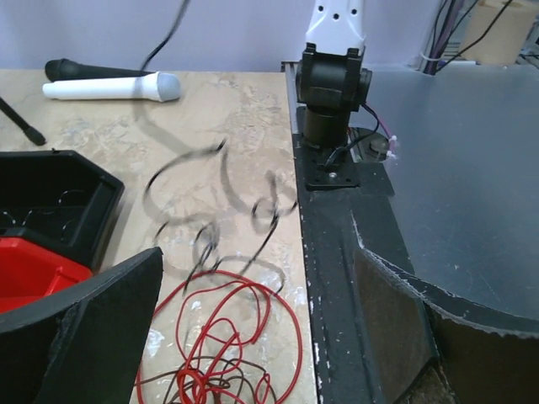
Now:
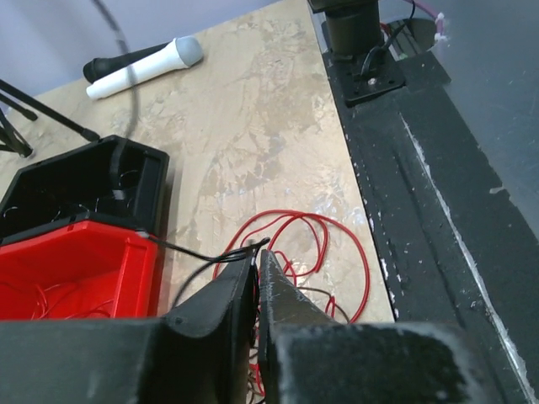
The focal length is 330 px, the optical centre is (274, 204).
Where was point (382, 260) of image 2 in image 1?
[316, 344]
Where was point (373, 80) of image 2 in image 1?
[334, 174]
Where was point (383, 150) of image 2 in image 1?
[332, 239]
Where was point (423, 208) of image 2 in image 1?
[357, 302]
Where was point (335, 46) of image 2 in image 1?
[307, 134]
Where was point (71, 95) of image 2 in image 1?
[19, 83]
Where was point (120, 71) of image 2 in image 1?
[89, 81]
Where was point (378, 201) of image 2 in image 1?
[320, 286]
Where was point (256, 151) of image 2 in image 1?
[214, 206]
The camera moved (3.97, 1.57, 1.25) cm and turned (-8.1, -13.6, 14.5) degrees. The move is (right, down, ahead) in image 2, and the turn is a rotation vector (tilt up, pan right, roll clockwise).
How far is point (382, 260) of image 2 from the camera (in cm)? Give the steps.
Match in image 1: (316, 344)
Lens distortion: small
Without the rotation = (316, 344) rotated by (8.1, 13.6, -14.5) degrees = (425, 275)
Disparity in x = 425 − 382 = 43 px
Pixels from centre = 425 − 274 = 151 px
Depth = (focal length × move right − pixels from centre × move ahead) ÷ disparity = (330 × 3.97 − 151 × 1.25) ÷ 43 = (1310.1 − 188.75) ÷ 43 = 1121.35 ÷ 43 = 26.1 cm
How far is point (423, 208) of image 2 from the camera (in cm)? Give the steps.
Match in image 1: (357, 302)
Lens distortion: small
Without the rotation = (357, 302) rotated by (8.1, 13.6, -14.5) degrees = (461, 225)
Disparity in x = 461 − 423 = 38 px
Pixels from centre = 461 − 274 = 187 px
Depth = (focal length × move right − pixels from centre × move ahead) ÷ disparity = (330 × 3.97 − 187 × 1.25) ÷ 38 = (1310.1 − 233.75) ÷ 38 = 1076.35 ÷ 38 = 28.3 cm
